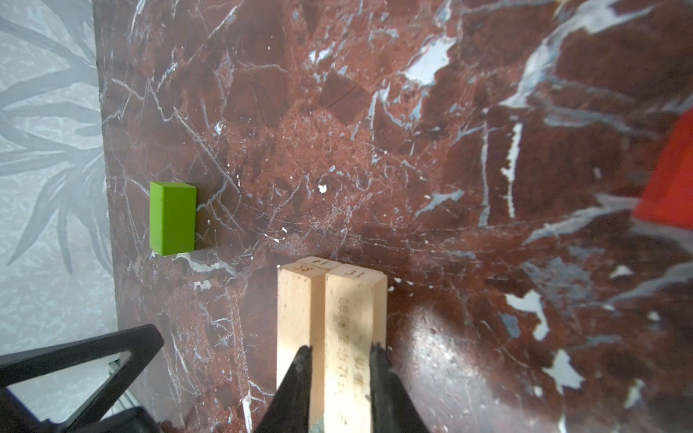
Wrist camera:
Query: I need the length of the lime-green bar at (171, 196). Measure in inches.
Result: 2.5 in
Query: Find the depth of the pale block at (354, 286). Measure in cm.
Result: 10.5 cm
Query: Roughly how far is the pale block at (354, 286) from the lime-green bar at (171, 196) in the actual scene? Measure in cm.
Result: 20.0 cm
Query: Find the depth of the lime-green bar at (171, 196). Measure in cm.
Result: 22.0 cm
